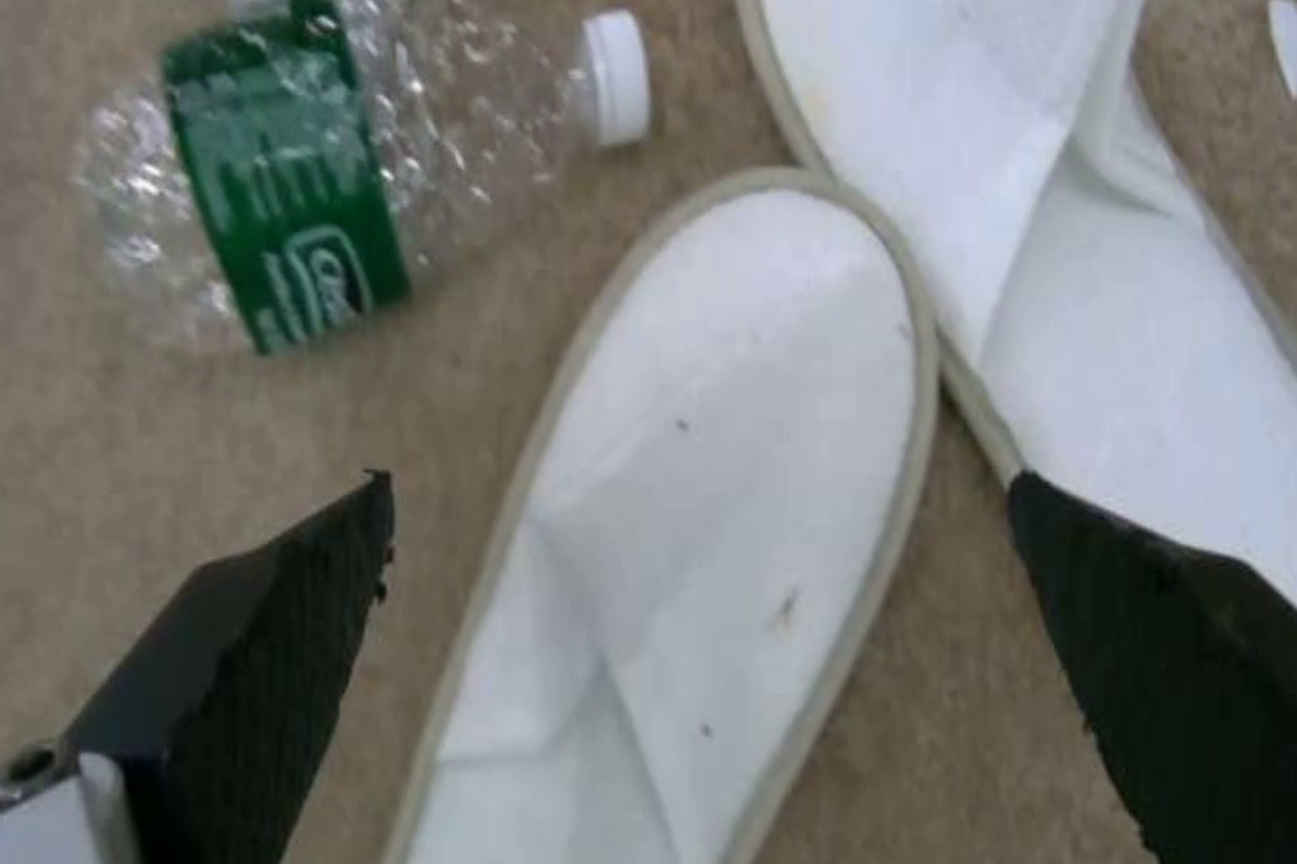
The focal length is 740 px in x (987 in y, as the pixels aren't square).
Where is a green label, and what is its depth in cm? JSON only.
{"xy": [265, 95], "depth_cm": 20.2}
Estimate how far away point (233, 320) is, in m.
0.234
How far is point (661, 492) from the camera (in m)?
0.191
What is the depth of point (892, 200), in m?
0.207
